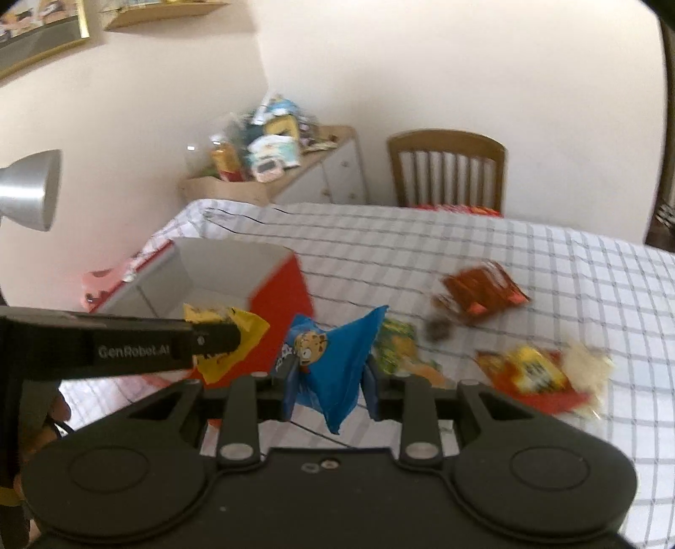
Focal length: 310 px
Can you estimate how far the blue packet @ column 333, row 363 is from point column 326, row 102?
124.2 cm

does the camera sit more than 7 cm from the blue packet @ column 333, row 363
(yes/no)
Yes

Distance of point column 419, row 341 from the lens?
36.4 cm

Can you tell how far point column 326, row 102 is from the camera?
110.6 cm

i need the depth for point column 220, row 100
93.7 cm

